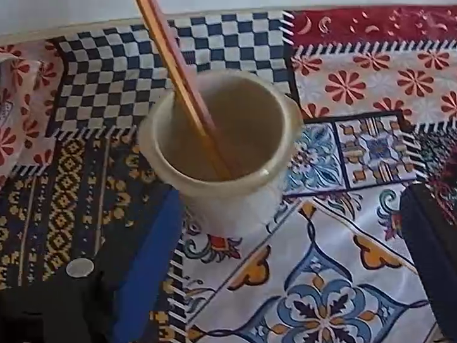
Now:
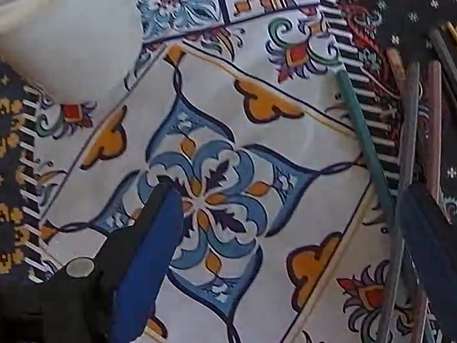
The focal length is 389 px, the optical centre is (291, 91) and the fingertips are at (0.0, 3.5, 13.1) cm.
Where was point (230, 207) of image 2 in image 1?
[346, 327]
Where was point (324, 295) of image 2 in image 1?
out of view
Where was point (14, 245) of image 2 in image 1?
[158, 340]
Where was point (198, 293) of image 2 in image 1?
out of view
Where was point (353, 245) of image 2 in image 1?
out of view
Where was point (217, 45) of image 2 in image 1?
[340, 206]
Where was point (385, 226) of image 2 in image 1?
out of view
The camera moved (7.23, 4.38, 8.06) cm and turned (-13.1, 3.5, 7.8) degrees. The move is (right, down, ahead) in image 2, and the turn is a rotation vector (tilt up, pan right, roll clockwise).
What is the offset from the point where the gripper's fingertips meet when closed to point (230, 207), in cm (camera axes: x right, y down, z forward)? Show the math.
Same point in image 1: (346, 327)
Lens distortion: too large to triangulate
Depth ≈ 18.7 cm
Right of the camera ≈ -3.1 cm
Down from the camera ≈ 5.8 cm
From the fingertips = (right, down, depth) - fingertips = (-3.1, 5.8, 18.7) - (0.0, 3.5, 13.1) = (-3.1, 2.3, 5.6) cm
Is that point where the fingertips would close? no
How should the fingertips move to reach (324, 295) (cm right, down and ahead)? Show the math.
Same point in image 1: out of view, so can't triangulate
Depth ≈ 16.9 cm
Right of the camera ≈ 1.6 cm
Down from the camera ≈ 9.9 cm
From the fingertips = (right, down, depth) - fingertips = (1.6, 9.9, 16.9) - (0.0, 3.5, 13.1) = (1.6, 6.4, 3.8) cm
Is that point where the fingertips would close? no
